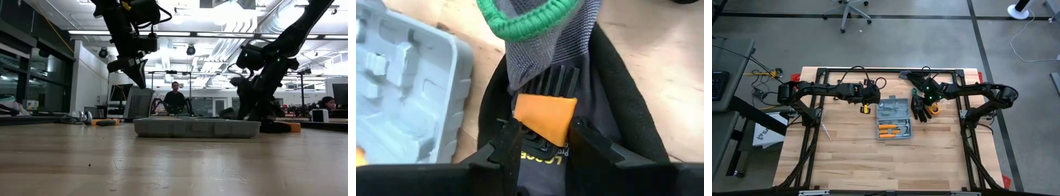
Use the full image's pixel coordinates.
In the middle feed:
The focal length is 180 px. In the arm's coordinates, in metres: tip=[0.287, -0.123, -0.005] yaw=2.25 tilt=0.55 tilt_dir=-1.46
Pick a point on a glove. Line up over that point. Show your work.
Glove: at (546, 65)
Spot straight below the gripper: (548, 128)
Gap right in the picture ≈ 0.004 m
Gap up in the picture ≈ 0.037 m
Picture right, in the arm's axes = (cos(yaw), sin(yaw)) = (cos(2.25), sin(2.25)) = (-0.628, 0.778)
Picture up, in the arm's axes = (-sin(yaw), cos(yaw)) = (-0.778, -0.628)
Move = gap right · picture right + gap up · picture up = 0.004 · (-0.628, 0.778) + 0.037 · (-0.778, -0.628) = (-0.031, -0.020) m
Goal = tip + move = (0.287, -0.123) + (-0.031, -0.020) = (0.256, -0.143) m
Length of the move = √((-0.031)² + (-0.020)²) = 0.037 m
Lined up before moving (within 0.02 m)? 0.037 ≥ 0.02, so no
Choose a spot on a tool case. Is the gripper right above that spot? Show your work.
Tool case: at (394, 103)
Spot straight below the gripper: (548, 128)
Gap right in the picture ≈ -0.159 m
Gap up in the picture ≈ 0.009 m
Picture right, in the arm's axes = (cos(yaw), sin(yaw)) = (cos(2.25), sin(2.25)) = (-0.628, 0.778)
Picture up, in the arm's axes = (-sin(yaw), cos(yaw)) = (-0.778, -0.628)
Move = gap right · picture right + gap up · picture up = -0.159 · (-0.628, 0.778) + 0.009 · (-0.778, -0.628) = (0.093, -0.129) m
Goal = tip + move = (0.287, -0.123) + (0.093, -0.129) = (0.380, -0.252) m
Length of the move = √(0.093² + (-0.129)²) = 0.159 m
Lined up (within 0.02 m)? 0.159 ≥ 0.02, so no
